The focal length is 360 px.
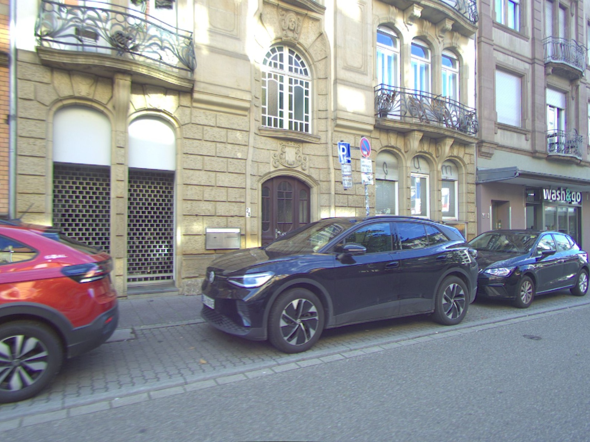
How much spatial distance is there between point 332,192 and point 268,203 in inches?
68.2

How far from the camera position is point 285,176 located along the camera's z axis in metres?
9.22

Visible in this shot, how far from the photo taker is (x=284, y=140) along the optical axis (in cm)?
890

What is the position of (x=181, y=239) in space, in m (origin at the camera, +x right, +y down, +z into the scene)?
(-2.36, 0.37, 7.44)

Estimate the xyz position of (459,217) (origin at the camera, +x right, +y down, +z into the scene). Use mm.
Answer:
(5521, -110, 12472)

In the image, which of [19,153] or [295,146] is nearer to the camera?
[19,153]

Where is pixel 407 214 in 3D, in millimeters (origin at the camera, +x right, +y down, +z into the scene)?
(3357, -173, 11023)

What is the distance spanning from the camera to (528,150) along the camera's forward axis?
1442 cm

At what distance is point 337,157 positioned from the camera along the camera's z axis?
7.52 metres

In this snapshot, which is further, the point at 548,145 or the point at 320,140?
the point at 548,145

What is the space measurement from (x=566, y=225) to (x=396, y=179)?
10744 mm

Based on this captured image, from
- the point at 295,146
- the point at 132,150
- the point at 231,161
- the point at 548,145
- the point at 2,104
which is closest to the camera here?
the point at 2,104

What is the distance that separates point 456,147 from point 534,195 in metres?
5.04

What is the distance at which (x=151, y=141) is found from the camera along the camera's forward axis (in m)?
7.41

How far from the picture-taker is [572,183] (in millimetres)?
14639

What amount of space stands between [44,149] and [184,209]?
105 inches

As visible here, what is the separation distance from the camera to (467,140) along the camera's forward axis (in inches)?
485

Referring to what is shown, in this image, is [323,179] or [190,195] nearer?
[190,195]

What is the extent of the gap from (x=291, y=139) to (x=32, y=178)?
5.47 meters

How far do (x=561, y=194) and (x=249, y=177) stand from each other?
12.9 m

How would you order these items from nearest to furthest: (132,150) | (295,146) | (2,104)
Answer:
(2,104) → (132,150) → (295,146)

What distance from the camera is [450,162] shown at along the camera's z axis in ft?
41.1

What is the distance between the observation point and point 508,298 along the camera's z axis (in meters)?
7.12
